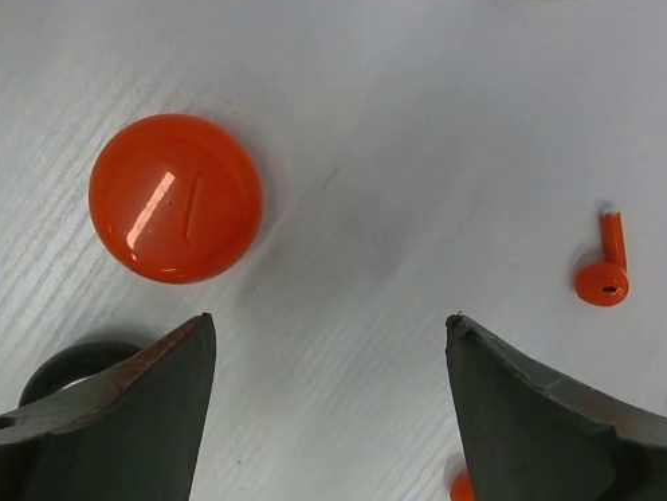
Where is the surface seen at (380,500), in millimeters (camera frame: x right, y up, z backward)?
(17, -91, -188)

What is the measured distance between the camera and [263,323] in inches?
6.81

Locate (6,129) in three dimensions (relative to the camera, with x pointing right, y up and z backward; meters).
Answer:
(-0.097, 0.036, -0.156)

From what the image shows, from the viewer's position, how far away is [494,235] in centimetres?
17.6

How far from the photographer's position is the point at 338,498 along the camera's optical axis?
0.19m

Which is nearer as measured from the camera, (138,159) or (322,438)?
(138,159)

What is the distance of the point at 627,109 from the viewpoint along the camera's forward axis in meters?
0.17

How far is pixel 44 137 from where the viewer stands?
157 mm

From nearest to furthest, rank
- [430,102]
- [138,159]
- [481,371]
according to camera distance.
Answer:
[481,371] → [138,159] → [430,102]

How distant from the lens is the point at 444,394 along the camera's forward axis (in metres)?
0.18

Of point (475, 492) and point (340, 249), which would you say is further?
point (340, 249)

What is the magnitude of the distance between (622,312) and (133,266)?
0.542 feet

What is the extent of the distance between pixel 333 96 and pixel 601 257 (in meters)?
0.11

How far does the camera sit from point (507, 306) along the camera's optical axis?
18.0 cm

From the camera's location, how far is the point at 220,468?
7.08 inches

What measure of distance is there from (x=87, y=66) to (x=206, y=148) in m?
0.05

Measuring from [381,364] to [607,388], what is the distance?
0.281 feet

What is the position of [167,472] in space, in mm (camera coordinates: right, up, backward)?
(-34, -45, -105)

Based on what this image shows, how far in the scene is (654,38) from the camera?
17.0 centimetres

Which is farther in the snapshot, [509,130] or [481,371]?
[509,130]

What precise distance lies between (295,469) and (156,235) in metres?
0.10

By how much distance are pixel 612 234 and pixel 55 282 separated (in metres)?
0.18

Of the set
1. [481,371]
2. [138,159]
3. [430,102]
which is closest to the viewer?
[481,371]
